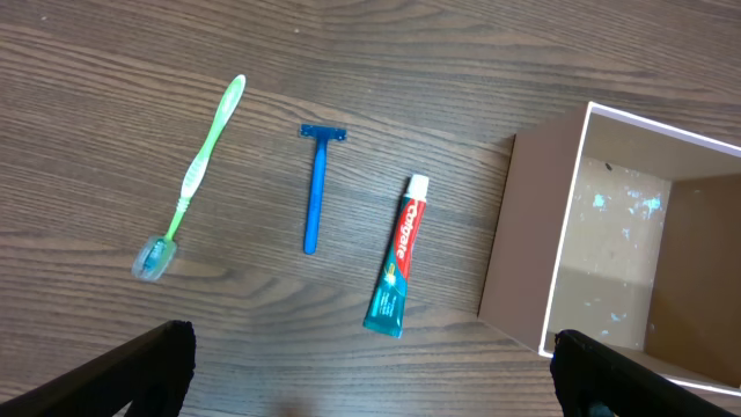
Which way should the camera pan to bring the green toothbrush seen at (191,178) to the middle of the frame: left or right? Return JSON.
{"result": "left"}

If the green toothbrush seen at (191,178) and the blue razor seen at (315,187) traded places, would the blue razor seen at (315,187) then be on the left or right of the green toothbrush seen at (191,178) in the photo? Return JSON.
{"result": "left"}

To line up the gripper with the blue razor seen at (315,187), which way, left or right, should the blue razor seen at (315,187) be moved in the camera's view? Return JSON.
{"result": "right"}

